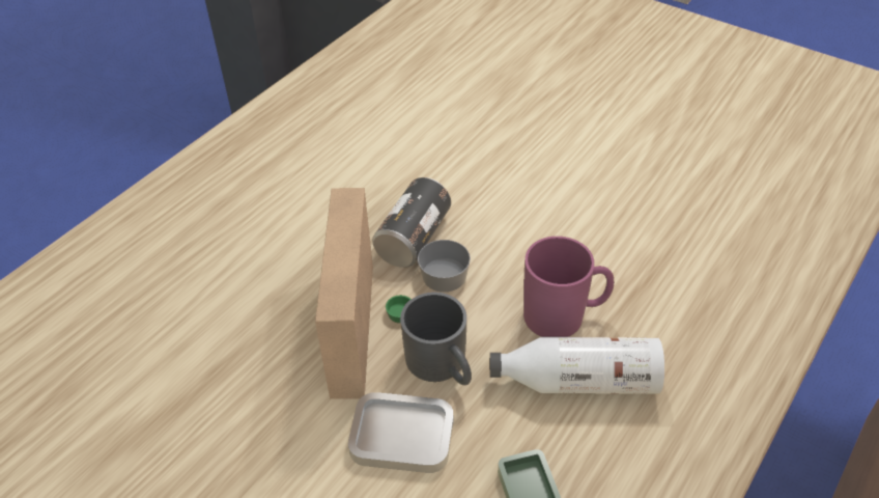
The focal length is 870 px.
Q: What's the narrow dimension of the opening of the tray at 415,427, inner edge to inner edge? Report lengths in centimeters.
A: approximately 7.0 centimetres
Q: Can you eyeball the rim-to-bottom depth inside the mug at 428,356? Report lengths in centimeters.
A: approximately 7.3 centimetres
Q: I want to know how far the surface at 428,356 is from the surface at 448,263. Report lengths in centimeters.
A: approximately 20.3 centimetres
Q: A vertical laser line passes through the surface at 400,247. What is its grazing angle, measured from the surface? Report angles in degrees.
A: approximately 1°
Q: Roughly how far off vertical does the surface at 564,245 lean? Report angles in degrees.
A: approximately 1°
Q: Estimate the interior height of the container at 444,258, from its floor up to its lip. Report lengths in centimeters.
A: approximately 3.1 centimetres
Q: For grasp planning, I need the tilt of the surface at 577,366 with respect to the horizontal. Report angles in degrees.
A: approximately 39°
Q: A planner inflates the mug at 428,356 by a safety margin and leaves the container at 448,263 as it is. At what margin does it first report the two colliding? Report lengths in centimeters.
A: approximately 6.4 centimetres
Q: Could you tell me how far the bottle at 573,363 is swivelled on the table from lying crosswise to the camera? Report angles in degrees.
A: approximately 1°
